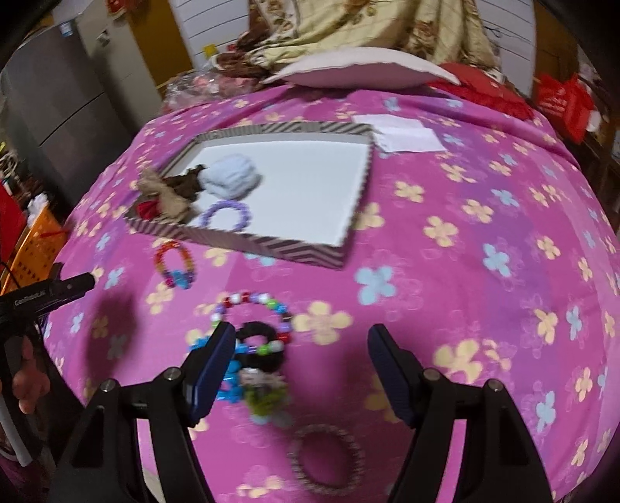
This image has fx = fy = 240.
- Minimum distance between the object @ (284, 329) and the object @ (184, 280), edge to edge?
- Around 4.8 cm
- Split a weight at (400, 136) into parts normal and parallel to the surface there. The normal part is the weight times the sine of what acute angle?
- Around 79 degrees
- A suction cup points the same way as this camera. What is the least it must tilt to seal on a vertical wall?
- Around 54 degrees
